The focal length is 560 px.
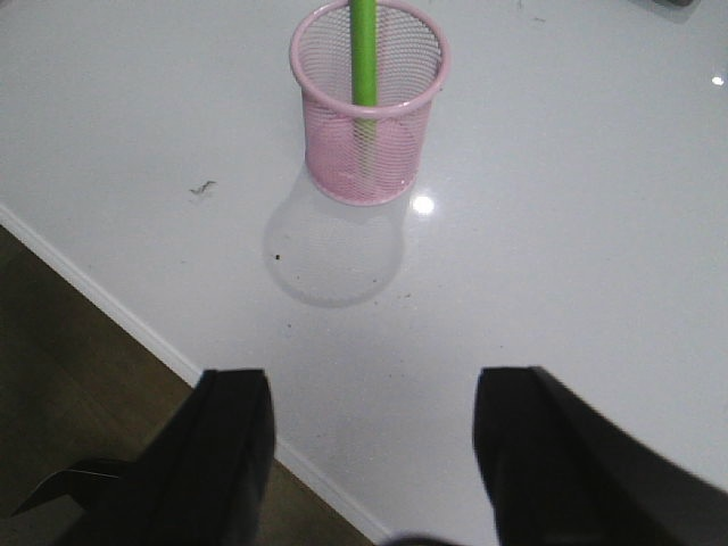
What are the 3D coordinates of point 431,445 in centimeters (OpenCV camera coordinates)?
(4.0, 10.4, 31.5)

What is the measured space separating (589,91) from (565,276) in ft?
0.548

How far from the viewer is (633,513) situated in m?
0.070

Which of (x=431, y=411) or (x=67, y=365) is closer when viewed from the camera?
(x=431, y=411)

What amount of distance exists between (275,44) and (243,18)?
0.128 feet

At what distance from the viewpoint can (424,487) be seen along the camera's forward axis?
1.000 feet

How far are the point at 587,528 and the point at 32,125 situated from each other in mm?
438

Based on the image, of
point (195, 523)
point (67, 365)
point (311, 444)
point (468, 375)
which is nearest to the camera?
point (195, 523)

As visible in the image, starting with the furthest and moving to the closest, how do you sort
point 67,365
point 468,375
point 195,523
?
point 67,365 → point 468,375 → point 195,523

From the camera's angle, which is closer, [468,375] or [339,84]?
[468,375]

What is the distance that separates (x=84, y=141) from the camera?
1.301 ft

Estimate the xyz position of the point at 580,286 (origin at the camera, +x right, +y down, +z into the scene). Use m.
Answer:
(0.143, 0.017, 0.364)

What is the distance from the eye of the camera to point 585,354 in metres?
0.344

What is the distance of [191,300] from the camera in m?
0.347

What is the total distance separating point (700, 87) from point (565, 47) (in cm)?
10.9

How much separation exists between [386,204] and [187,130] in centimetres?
15.4

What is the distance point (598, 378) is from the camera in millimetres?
337

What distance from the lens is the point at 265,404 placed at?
4.14 inches

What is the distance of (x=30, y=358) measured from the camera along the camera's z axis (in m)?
1.067

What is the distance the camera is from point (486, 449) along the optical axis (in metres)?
0.104

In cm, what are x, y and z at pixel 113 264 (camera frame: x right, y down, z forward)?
(-15.5, 0.3, 35.5)

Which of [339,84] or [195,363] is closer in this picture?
[195,363]

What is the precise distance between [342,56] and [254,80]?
10.5 cm
